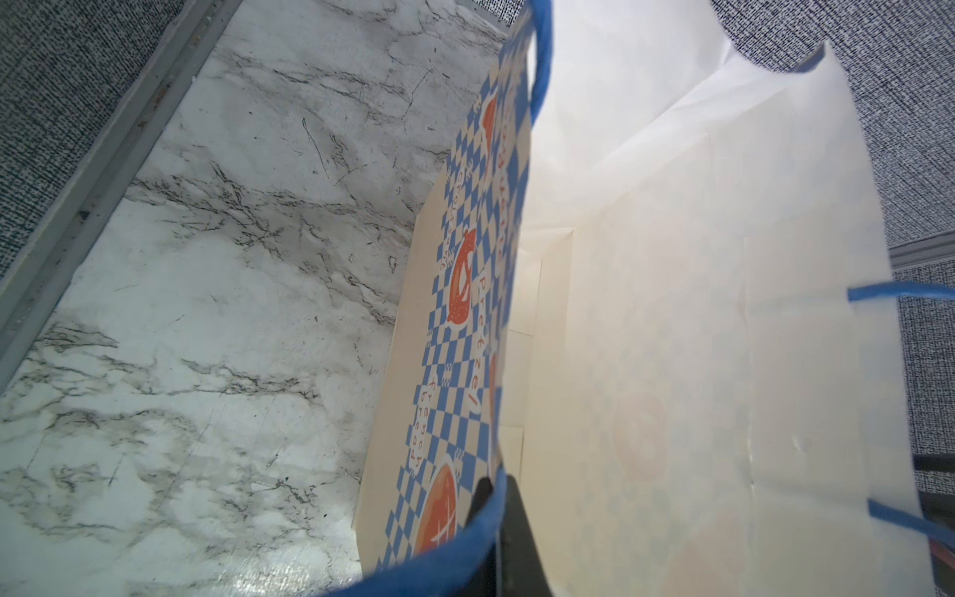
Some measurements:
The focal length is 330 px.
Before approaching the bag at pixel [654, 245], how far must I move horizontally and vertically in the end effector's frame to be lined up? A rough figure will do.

right: 102mm, up: 28mm

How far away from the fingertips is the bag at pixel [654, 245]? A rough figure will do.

166mm

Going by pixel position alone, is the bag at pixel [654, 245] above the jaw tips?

yes

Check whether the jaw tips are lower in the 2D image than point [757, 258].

yes

